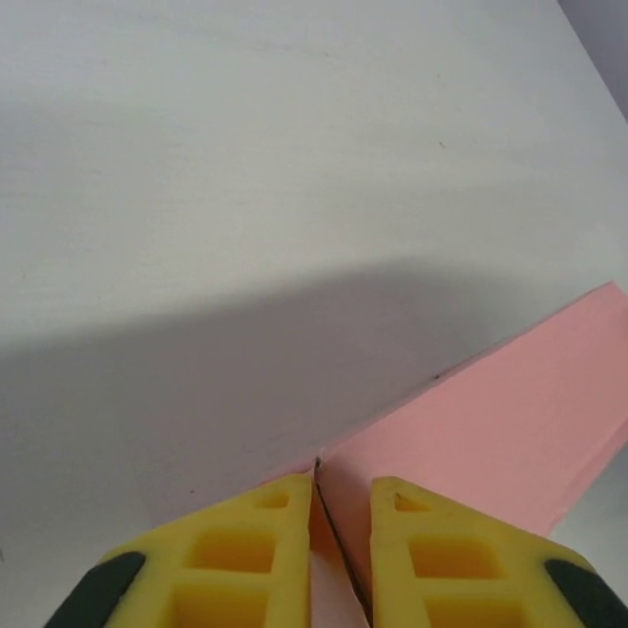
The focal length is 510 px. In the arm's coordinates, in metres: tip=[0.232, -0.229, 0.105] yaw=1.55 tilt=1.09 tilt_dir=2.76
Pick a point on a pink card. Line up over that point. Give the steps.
Pink card: at (514, 432)
Spot straight below the gripper: (350, 504)
Error right in the picture ≈ 0.048 m
Error up in the picture ≈ 0.021 m
Picture right, in the arm's axes = (cos(yaw), sin(yaw)) = (cos(1.55), sin(1.55)) = (0.021, 1.000)
Picture up, in the arm's axes = (-sin(yaw), cos(yaw)) = (-1.000, 0.021)
Move = error right * picture right + error up * picture up = 0.048 * (0.021, 1.000) + 0.021 * (-1.000, 0.021) = (-0.020, 0.048) m
New position = tip + move = (0.232, -0.229) + (-0.020, 0.048) = (0.212, -0.181) m
Length of the move = sqrt((-0.020)^2 + 0.048^2) = 0.052 m
Lined up to begin with (within 0.02 m)? 0.052 >= 0.02, so no
